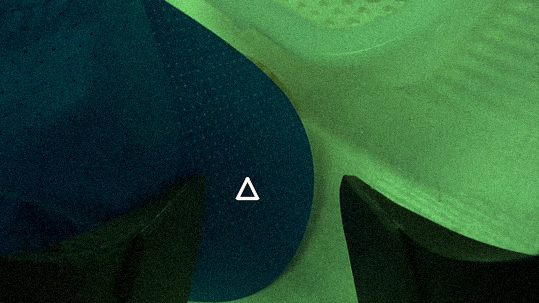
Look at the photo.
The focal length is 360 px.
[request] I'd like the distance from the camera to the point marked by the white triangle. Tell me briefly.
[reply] 16 centimeters, roughly.
